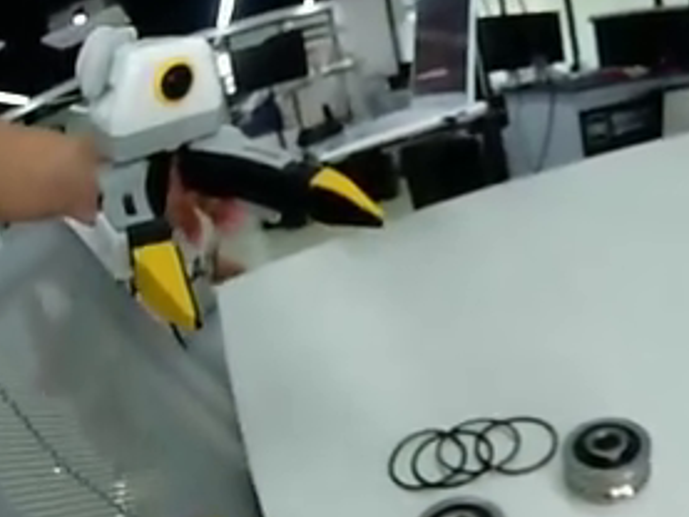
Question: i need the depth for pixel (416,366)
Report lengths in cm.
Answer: 34.7cm

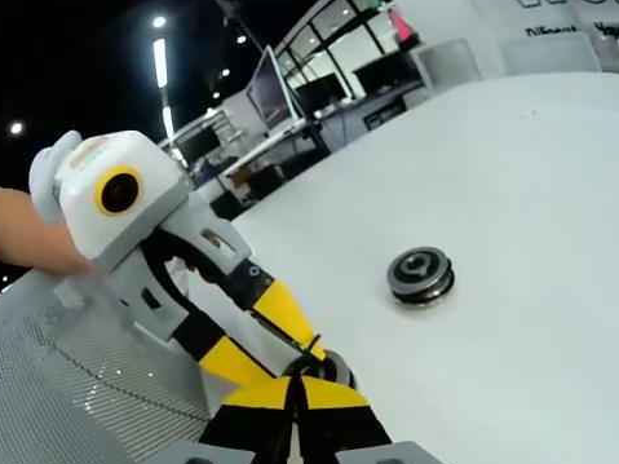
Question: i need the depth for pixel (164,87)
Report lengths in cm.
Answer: 277.3cm

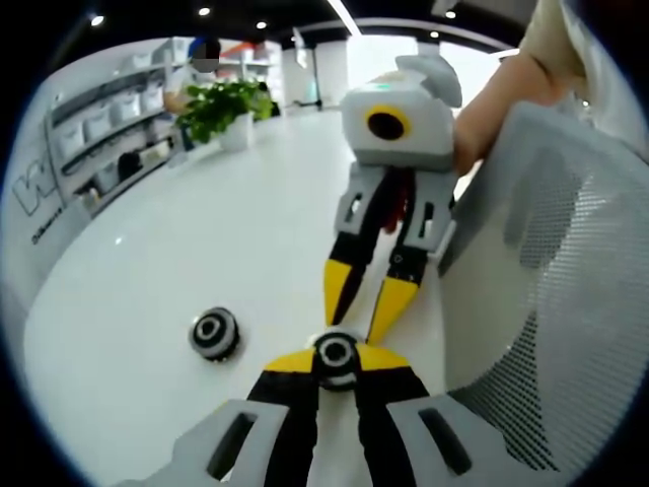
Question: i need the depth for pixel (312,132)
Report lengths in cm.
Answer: 72.9cm

